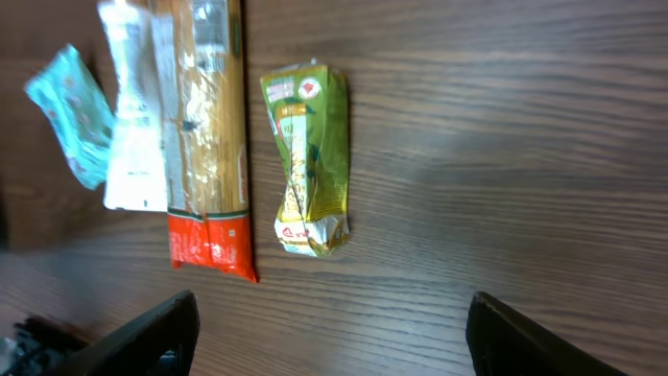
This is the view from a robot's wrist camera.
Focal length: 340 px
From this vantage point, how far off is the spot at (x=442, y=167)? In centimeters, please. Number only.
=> 24.3
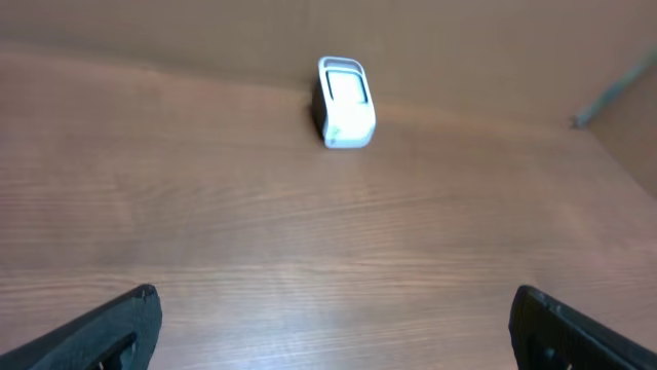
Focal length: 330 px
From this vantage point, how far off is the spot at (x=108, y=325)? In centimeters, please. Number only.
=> 7.2
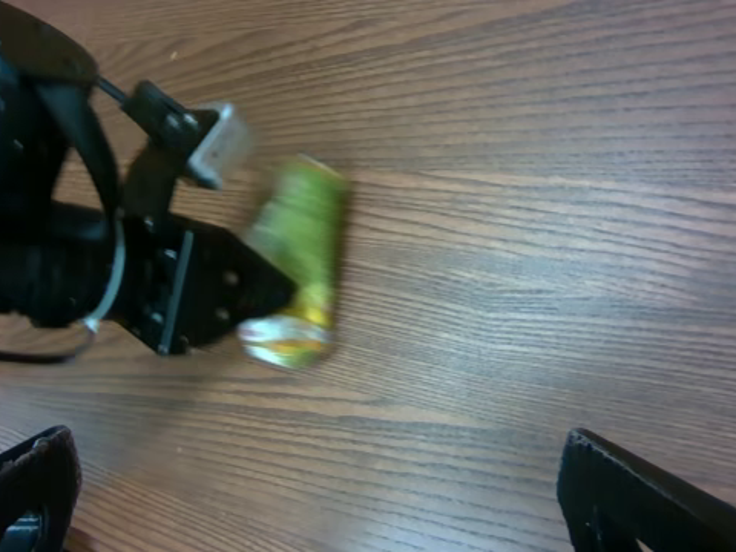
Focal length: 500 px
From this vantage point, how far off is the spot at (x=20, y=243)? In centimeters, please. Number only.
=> 19.4
